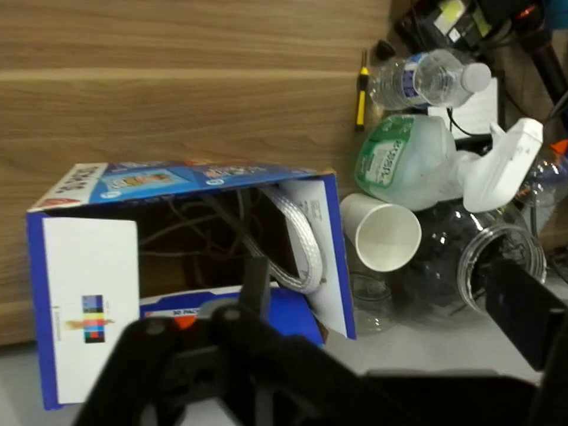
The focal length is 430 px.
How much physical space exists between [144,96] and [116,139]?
61 millimetres

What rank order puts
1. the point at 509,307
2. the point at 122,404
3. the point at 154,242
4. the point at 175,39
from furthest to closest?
the point at 154,242, the point at 175,39, the point at 509,307, the point at 122,404

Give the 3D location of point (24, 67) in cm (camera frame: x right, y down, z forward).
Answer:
(-28.8, -16.2, 49.6)

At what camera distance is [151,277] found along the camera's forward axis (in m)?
0.581

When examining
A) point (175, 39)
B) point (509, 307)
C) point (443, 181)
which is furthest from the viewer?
point (175, 39)

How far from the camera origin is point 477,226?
1.951ft

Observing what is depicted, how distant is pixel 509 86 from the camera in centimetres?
66.2

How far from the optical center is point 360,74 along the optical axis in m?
0.597

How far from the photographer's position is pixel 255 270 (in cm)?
14.7

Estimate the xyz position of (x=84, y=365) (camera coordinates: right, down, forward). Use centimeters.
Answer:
(-15.6, 12.0, 34.7)

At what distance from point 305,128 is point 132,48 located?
0.769ft

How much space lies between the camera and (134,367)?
96 millimetres

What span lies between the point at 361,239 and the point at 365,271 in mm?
70

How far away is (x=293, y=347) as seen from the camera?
0.095 meters

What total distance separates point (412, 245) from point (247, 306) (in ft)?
1.525

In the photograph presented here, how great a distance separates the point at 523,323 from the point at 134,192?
283 millimetres

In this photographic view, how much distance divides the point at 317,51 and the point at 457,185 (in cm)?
26.7

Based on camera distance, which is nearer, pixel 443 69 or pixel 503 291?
pixel 503 291

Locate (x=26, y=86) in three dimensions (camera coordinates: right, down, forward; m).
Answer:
(-0.288, -0.142, 0.500)

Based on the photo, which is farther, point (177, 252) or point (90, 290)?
point (177, 252)

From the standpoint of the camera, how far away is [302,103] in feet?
1.931

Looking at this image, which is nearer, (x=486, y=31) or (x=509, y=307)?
(x=509, y=307)

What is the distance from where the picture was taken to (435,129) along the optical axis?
1.696 ft
